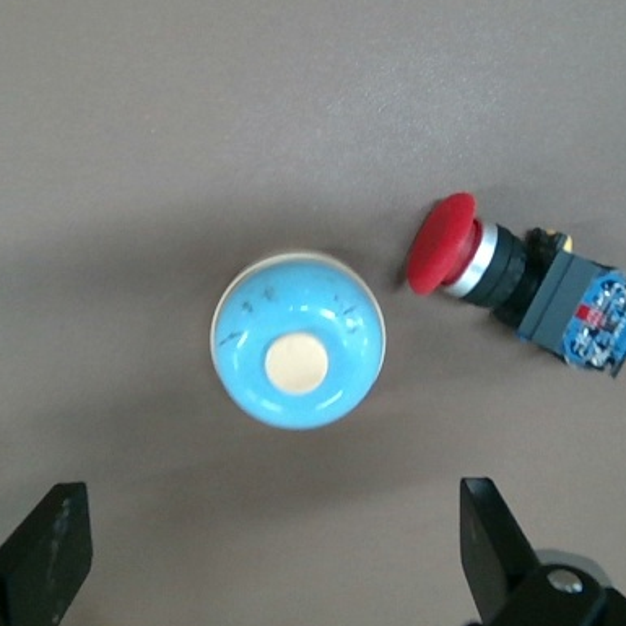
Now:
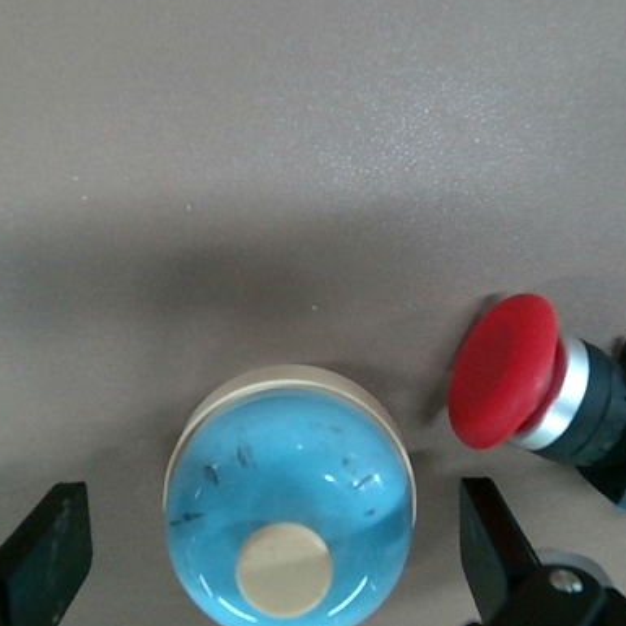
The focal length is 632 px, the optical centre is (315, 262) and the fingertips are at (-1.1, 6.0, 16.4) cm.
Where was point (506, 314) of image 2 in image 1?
[444, 207]
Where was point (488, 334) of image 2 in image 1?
[432, 221]
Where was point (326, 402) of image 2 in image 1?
[322, 266]
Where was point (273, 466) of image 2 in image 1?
[289, 300]
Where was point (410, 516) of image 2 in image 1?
[380, 344]
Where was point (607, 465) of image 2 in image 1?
[511, 307]
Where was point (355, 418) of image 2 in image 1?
[342, 275]
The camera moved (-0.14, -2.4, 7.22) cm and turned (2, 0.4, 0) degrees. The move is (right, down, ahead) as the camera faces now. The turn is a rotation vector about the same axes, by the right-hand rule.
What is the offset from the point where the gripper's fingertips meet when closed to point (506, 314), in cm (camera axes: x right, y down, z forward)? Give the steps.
Match in image 1: (444, 207)
Lens distortion: small
Corrected for the turn = (444, 207) rotated by (-2, -0.4, 0) degrees = (439, 229)
Shift in y = 229 - 314 = -85 px
Pixels from centre = 229 - 262 = -33 px
Depth = (focal length * move down - pixels from centre * move ahead) / shift = (632 * (-2.4) - (-33) * 7.22) / (-85) = (-1516.8 - (-238.26)) / (-85) = -1278.54 / (-85) = 15.0 cm
Right of the camera = (x - centre x) * depth / focal length = (506 - 315) * 15.0 / 632 = 4.5 cm
Down from the camera = (y - centre y) * depth / focal length = (314 - 262) * 15.0 / 632 = 1.2 cm
From the fingertips = (right, down, depth) - fingertips = (4.5, 1.2, 15.0) - (-1.1, 6.0, 16.4) = (5.6, -4.8, -1.4) cm
Between the fingers? no
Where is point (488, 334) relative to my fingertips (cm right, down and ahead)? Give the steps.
Match in image 1: (432, 221)
Lens distortion: small
Corrected for the turn = (432, 221) rotated by (-2, -0.4, 0) degrees = (427, 243)
Shift in y = 243 - 334 = -91 px
Pixels from centre = 243 - 262 = -19 px
Depth = (focal length * move down - pixels from centre * move ahead) / shift = (632 * (-2.4) - (-19) * 7.22) / (-91) = (-1516.8 - (-137.18)) / (-91) = -1379.62 / (-91) = 15.2 cm
Right of the camera = (x - centre x) * depth / focal length = (488 - 315) * 15.2 / 632 = 4.2 cm
Down from the camera = (y - centre y) * depth / focal length = (334 - 262) * 15.2 / 632 = 1.7 cm
From the fingertips = (right, down, depth) - fingertips = (4.2, 1.7, 15.2) - (-1.1, 6.0, 16.4) = (5.3, -4.3, -1.2) cm
Between the fingers? no
